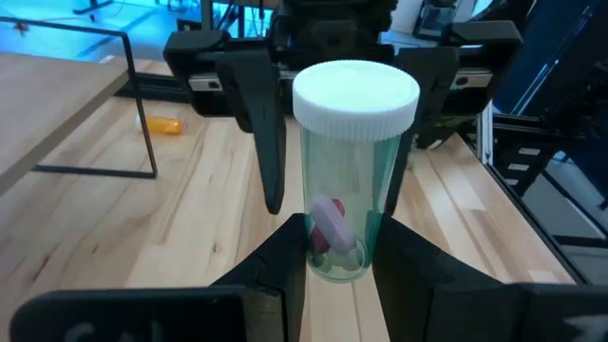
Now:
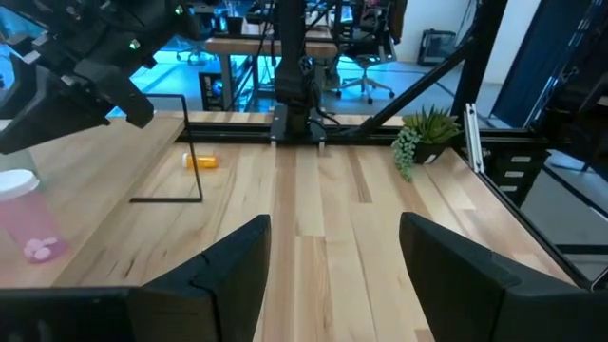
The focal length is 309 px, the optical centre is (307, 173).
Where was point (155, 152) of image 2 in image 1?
[70, 113]
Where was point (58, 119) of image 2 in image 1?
moved
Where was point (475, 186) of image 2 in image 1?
[481, 179]
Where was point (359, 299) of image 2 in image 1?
[347, 326]
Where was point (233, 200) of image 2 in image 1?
[195, 179]
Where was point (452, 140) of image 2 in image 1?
[462, 124]
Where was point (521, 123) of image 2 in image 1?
[509, 108]
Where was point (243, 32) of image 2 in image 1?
out of view
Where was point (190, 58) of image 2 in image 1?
[170, 3]
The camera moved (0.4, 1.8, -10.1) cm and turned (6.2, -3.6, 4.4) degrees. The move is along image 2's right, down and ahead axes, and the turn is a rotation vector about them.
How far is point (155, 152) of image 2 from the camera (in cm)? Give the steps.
Same point in image 1: (70, 113)
Lens distortion: small
With the camera's turn undone = (70, 113) rotated by (-6.2, 3.6, -4.4) degrees = (100, 165)
Disparity in x = 100 − 155 = -55 px
Pixels from centre = 100 − 307 = -207 px
Depth = (focal length × move right − pixels from centre × move ahead) / disparity = (309 × 0.4 − (-207) × (-10.1)) / (-55) = (123.6 − 2090.7) / (-55) = -1967.1 / (-55) = 35.8 cm
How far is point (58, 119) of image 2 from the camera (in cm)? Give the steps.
Same point in image 1: it moved, so can't triangulate
Depth by eye ≈ 25.5 cm
